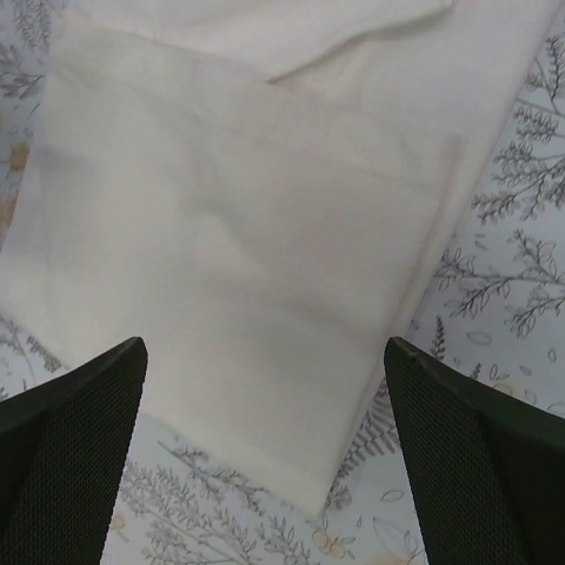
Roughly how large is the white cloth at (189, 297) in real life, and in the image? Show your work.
Physical size ≈ 20.7 cm
Edges: (151, 415), (260, 82)
Size in the image = √((260 − 151)² + (415 − 82)²) = 350 px
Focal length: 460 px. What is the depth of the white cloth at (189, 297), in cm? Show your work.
Distance from the camera = focal length × physical size ÷ size in the image = 460 × 20.7 ÷ 350 = 27.2 cm
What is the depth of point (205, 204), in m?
0.265
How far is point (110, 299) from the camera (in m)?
0.296
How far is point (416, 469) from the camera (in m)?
0.118
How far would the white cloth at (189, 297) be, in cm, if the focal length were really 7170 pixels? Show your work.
Distance from the camera = focal length × physical size ÷ size in the image = 7170 × 20.7 ÷ 350 = 424.1 cm
